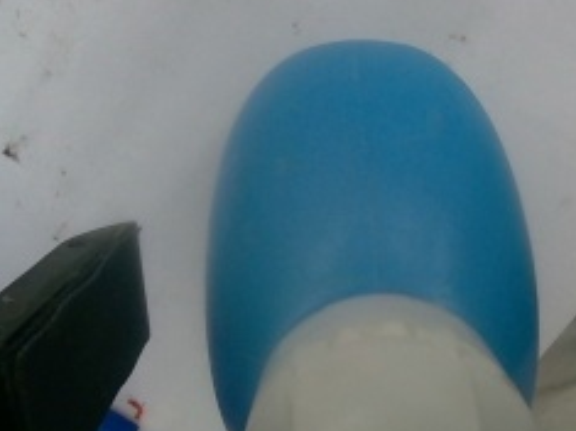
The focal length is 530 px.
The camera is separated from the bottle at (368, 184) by 7.4 cm.
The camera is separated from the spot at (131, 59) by 23.2 cm.
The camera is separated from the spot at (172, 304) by 25.6 cm.
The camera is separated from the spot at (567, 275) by 23.8 cm.
